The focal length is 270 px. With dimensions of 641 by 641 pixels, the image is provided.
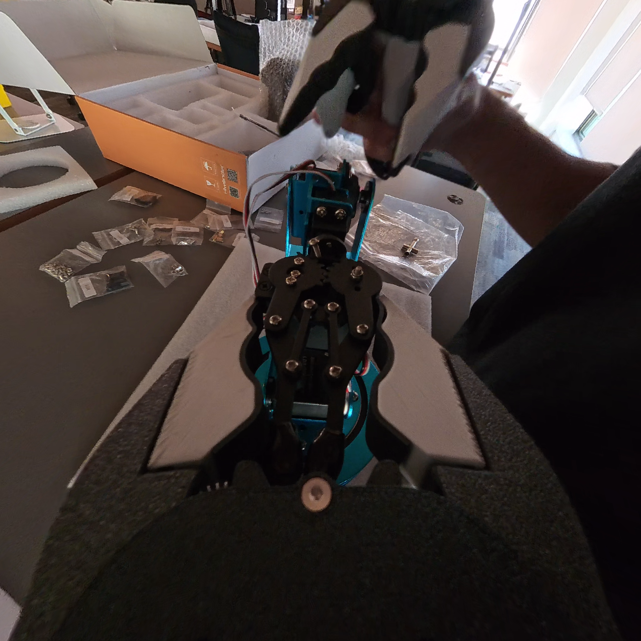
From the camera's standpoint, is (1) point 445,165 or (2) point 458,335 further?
(1) point 445,165

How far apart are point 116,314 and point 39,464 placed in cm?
14.4

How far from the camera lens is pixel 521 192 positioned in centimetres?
29.6

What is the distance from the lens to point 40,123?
0.942 meters

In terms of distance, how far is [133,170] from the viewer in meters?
0.462

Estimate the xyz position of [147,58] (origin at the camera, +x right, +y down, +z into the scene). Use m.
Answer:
(-0.381, -0.578, 0.592)

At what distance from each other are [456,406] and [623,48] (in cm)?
567.9

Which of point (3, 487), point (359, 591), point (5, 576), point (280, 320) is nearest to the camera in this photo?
point (359, 591)

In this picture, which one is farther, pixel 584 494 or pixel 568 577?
pixel 584 494

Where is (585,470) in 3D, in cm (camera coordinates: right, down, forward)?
(14.7, 8.4, 15.0)

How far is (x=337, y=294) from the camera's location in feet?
0.400

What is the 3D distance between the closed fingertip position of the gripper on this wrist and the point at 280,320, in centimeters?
4.9

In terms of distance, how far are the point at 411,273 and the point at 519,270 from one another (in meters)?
0.161

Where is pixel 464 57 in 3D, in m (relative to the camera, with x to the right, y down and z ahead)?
(0.080, -0.146, 0.150)

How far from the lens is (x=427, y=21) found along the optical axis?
0.168 meters

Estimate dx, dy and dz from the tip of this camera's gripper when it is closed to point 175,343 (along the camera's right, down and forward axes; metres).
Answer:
(-0.152, 0.038, 0.129)

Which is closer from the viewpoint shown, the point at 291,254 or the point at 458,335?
the point at 291,254

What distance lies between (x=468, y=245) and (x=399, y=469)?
0.512 meters

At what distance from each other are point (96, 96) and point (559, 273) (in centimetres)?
65.0

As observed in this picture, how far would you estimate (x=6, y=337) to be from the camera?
260 mm

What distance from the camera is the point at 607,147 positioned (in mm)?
2648

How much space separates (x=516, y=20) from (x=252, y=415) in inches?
252.75

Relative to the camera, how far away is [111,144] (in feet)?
1.411

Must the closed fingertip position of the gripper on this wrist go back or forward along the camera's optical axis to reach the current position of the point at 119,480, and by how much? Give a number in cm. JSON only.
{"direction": "back", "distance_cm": 9.5}

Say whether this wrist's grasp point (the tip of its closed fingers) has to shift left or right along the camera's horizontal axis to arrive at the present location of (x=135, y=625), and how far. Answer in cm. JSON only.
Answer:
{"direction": "left", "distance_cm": 2.6}

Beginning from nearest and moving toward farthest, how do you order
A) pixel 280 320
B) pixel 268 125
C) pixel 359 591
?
1. pixel 359 591
2. pixel 280 320
3. pixel 268 125

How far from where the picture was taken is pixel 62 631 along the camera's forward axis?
37mm
